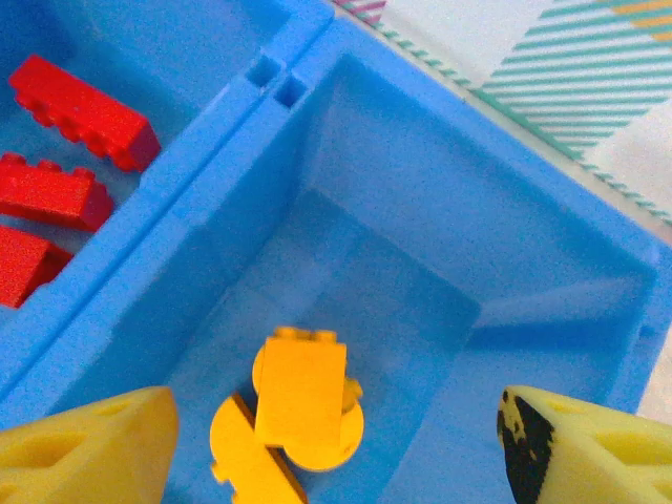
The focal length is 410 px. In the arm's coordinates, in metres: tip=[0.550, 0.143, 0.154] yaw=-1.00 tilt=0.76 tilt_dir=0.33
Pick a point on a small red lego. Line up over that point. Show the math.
Small red lego: pixel (112, 130)
Where the gripper would land: (299, 393)
Offset right in the picture ≈ -0.089 m
Offset up in the picture ≈ 0.121 m
Picture right, in the arm's axes = (cos(yaw), sin(yaw)) = (cos(-1.00), sin(-1.00)) = (0.540, -0.841)
Picture up, in the arm's axes = (-sin(yaw), cos(yaw)) = (0.841, 0.540)
Move = offset right × picture right + offset up × picture up = -0.089 × (0.540, -0.841) + 0.121 × (0.841, 0.540) = (0.054, 0.140) m
Target = tip + move = (0.550, 0.143) + (0.054, 0.140) = (0.604, 0.283) m
Distance to move = √(0.054² + 0.140²) = 0.150 m
Lined up before moving (within 0.02 m)? 0.150 ≥ 0.02, so no
